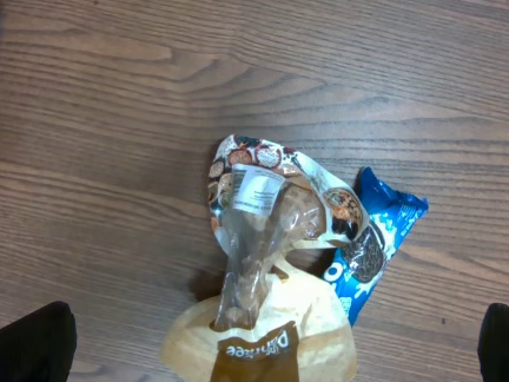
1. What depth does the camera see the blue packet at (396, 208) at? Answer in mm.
Approx. 299 mm
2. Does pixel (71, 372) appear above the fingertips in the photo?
No
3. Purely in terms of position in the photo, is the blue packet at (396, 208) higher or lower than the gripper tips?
Higher
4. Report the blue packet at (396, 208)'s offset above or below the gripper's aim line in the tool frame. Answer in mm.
Down by 72 mm
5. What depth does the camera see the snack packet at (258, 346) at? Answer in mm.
Approx. 291 mm
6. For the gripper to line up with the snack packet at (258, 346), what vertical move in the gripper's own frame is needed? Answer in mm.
Down by 162 mm
